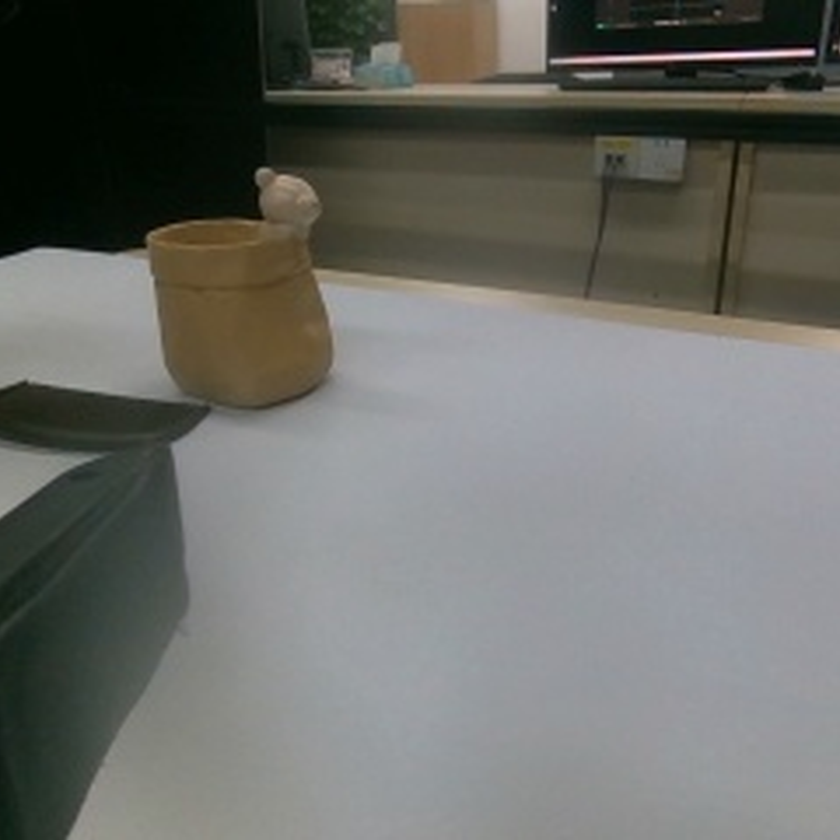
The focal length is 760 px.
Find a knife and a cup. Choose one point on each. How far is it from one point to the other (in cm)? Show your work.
Knife: at (64, 418), depth ≈ 34.7 cm
Cup: at (243, 316), depth ≈ 34.5 cm
Difference in the image plane ≈ 9.5 cm
Depth difference = 34.7 - 34.5 = 0.2 cm
Distance = √(difference in the image plane² + depth difference²) = √(9.5² + 0.2²) = 9.5 cm
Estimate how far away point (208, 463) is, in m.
0.32
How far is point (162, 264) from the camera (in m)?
0.35
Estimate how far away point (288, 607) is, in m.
0.24
